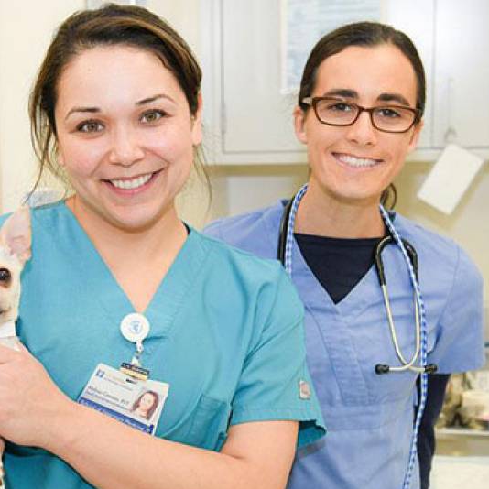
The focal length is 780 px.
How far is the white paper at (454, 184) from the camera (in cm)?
240.0
